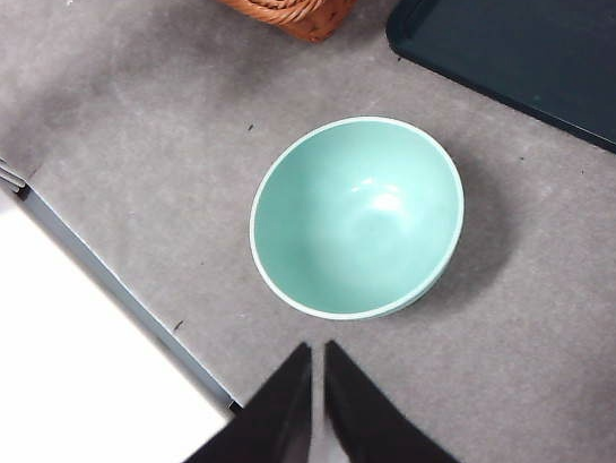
Measure the straight-line distance from point (270, 236) to the flat dark tray at (555, 45). I need it in centimeters. Just the number.
=> 22.0
Checking: how far is the flat dark tray at (555, 45) from my camera right now in centimeters? Just the number.
=> 32.9
Depth comparison between point (330, 408) and point (418, 302): which is farther?
=> point (418, 302)
